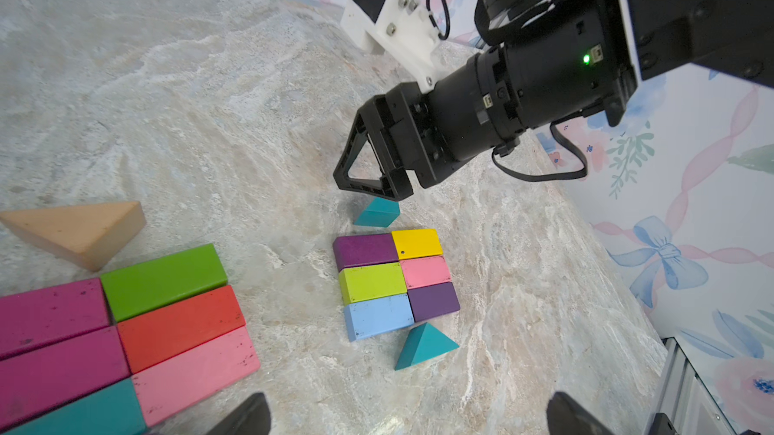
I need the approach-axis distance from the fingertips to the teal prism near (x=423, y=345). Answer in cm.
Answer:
12.3 centimetres
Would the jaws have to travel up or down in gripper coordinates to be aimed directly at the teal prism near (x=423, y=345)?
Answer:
down
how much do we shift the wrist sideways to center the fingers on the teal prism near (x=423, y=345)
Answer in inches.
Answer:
0.5 inches right
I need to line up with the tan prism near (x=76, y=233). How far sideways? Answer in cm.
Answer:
18.9 centimetres left
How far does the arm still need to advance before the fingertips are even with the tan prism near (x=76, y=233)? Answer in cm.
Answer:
8.6 centimetres
